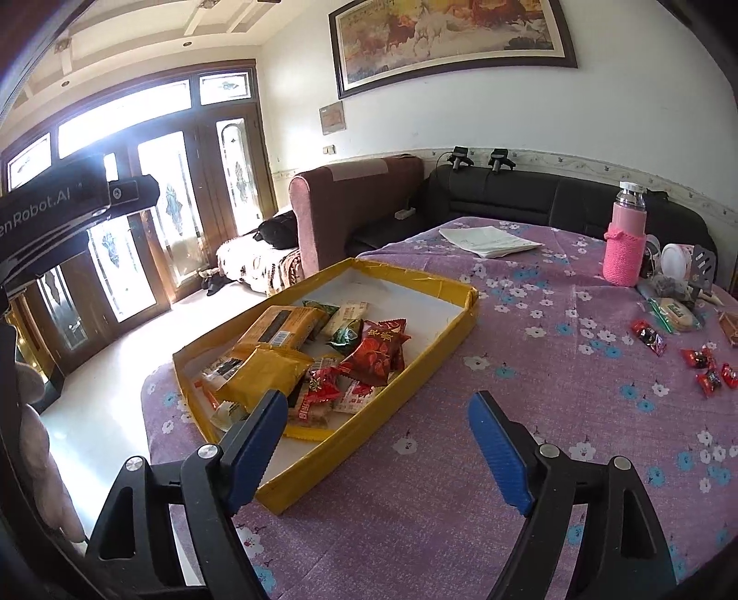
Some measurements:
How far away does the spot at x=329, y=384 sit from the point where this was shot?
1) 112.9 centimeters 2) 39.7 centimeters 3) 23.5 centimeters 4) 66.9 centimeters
3
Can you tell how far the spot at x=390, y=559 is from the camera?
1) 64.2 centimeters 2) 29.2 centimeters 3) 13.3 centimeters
3
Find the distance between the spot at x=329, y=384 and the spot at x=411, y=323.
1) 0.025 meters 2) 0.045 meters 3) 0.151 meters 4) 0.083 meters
3
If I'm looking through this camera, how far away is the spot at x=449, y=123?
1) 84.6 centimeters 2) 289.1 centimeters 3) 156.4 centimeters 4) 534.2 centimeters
3
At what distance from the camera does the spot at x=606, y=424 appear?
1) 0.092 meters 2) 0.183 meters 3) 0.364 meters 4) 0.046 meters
2
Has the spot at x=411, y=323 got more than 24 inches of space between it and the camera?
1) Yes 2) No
2
